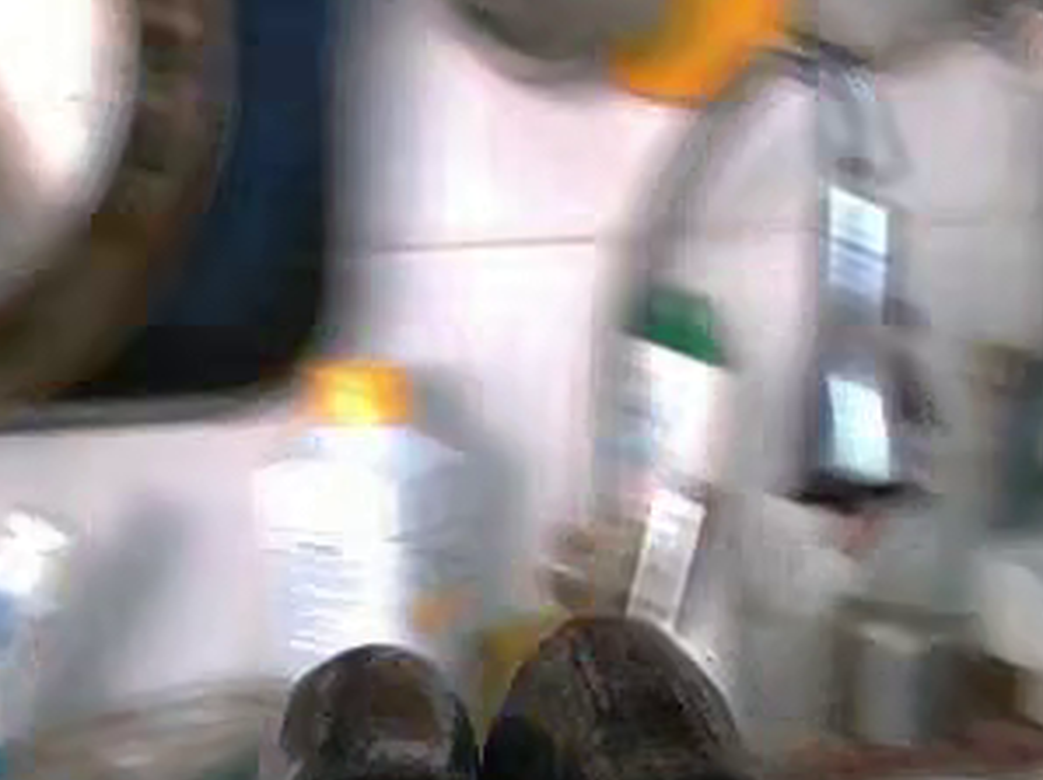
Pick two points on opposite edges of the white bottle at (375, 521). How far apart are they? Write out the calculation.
Real size ≈ 9.6 cm
Edges: (257, 521), (477, 521)
Size in pixels = 477 − 257 = 220 px
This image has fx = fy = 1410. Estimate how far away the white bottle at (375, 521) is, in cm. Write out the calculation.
Depth = focal length × real size / size in pixels = 1410 × 9.6 / 220 = 61.5 cm
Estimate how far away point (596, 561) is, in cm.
71.3
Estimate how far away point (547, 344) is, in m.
0.712
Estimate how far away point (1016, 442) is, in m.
0.794
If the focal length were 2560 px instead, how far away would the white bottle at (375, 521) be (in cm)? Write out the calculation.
Depth = focal length × real size / size in pixels = 2560 × 9.6 / 220 = 111.7 cm
